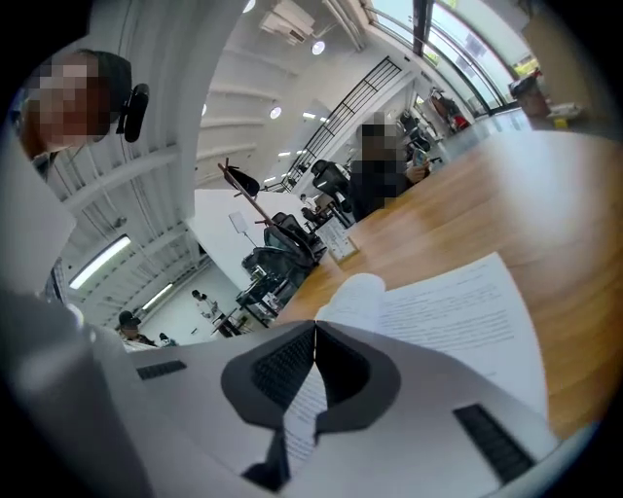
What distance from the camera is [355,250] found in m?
0.488

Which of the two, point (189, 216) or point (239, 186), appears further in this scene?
point (189, 216)

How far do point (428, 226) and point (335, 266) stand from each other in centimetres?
32.7

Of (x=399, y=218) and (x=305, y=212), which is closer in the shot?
(x=399, y=218)

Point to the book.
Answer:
(458, 302)

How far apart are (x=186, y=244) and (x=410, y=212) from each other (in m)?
4.959

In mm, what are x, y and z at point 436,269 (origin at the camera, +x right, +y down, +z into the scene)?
(183, 29, 182)

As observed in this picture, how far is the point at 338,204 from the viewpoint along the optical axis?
2.110 meters

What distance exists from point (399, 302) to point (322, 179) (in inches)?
80.83

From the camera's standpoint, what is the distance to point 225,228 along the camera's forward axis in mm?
3143

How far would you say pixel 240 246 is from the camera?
3.241 meters

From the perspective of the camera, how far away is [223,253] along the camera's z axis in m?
2.892

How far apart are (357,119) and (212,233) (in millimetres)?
6099

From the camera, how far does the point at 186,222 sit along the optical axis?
8.350 feet

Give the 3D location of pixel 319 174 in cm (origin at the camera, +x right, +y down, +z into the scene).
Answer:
(7.0, -106.2, 191.1)

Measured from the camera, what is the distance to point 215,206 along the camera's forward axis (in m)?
3.216

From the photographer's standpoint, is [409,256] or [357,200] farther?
[357,200]

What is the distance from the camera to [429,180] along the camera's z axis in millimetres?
476
